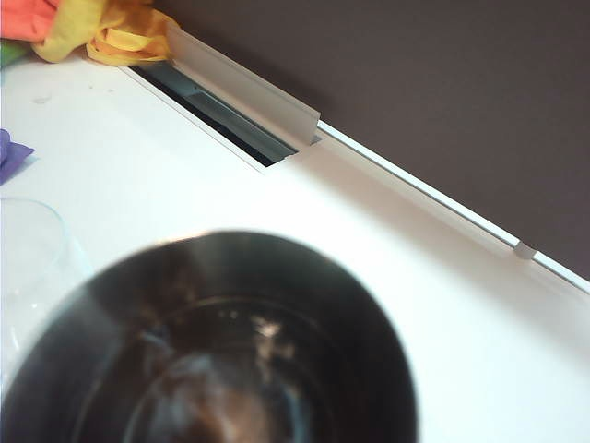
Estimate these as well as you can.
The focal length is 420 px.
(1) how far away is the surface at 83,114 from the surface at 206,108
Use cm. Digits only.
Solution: 17.6
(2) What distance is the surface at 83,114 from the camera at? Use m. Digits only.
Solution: 0.601
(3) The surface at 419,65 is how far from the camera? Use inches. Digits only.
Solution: 19.3
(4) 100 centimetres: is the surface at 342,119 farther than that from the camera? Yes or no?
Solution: no
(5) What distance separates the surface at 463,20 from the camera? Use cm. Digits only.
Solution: 43.6
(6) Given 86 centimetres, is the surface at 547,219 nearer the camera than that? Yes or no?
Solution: yes
